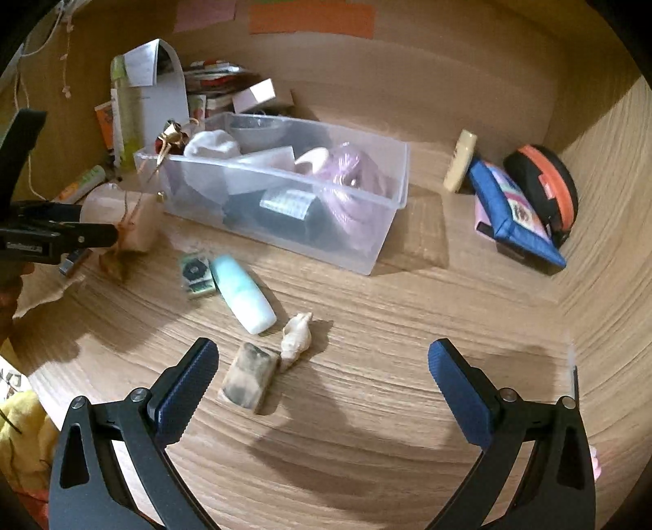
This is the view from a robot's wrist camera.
(1) If a laser pointer's dot moved from the small green packet at (198, 273) to the cream bottle at (461, 161) on a screen displaying this picture, would it travel left or right?
Solution: right
(2) After the wrist spins the camera half a turn around its viewing axis, where would the seashell be relative to the small green packet at (198, 273): right or left?
Solution: left
(3) Reading the scene right to left like a line of text, which comes first, the blue pouch or the grey-brown stone block at (248, 380)?
Solution: the blue pouch
(4) Using a depth slice that isolates whichever of the grey-brown stone block at (248, 380) and the blue pouch is nearer, would the slice exclude the blue pouch?
Solution: yes
(5) Would turning the camera right reduce the error in centring the blue pouch?
Solution: yes
(6) After mirroring the image horizontally, which of the two has the smaller x coordinate, the grey-brown stone block at (248, 380) or the cream bottle at (461, 161)?
Solution: the cream bottle
